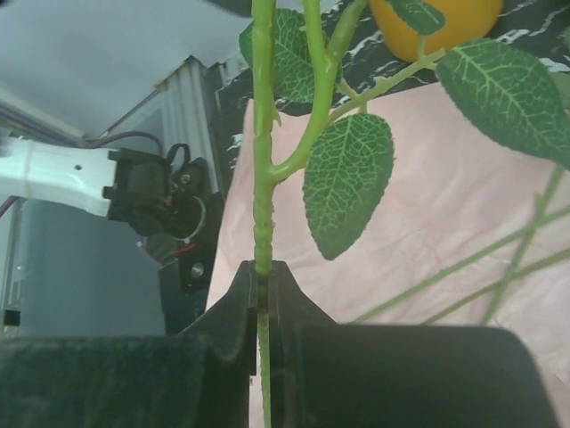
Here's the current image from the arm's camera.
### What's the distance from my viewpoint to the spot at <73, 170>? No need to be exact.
It's roughly 40 centimeters from the lens.

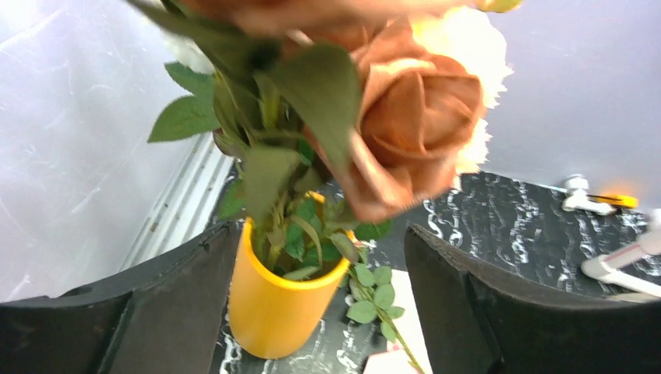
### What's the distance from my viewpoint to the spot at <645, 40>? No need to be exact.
It's roughly 49 centimeters from the lens.

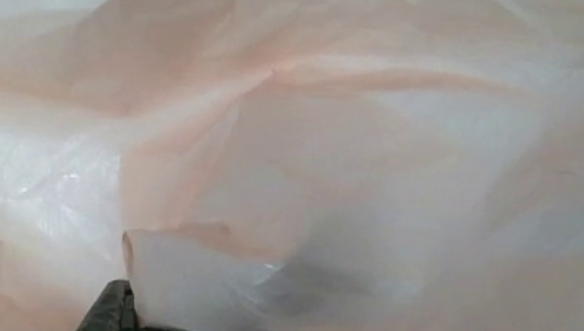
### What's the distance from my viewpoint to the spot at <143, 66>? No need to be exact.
It's roughly 14 centimeters from the lens.

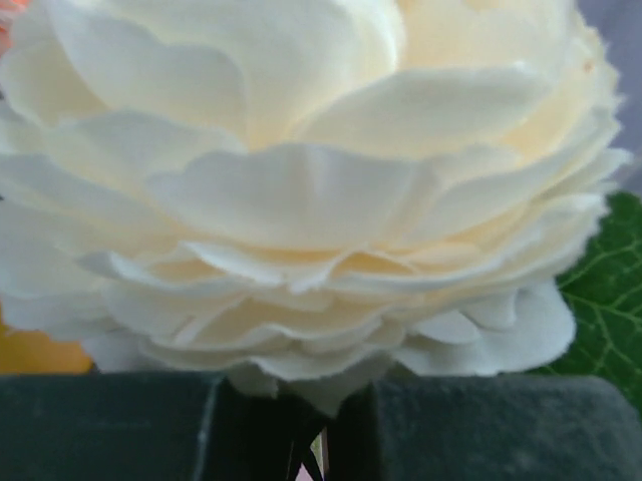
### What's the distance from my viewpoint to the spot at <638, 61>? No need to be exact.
It's roughly 74 centimeters from the lens.

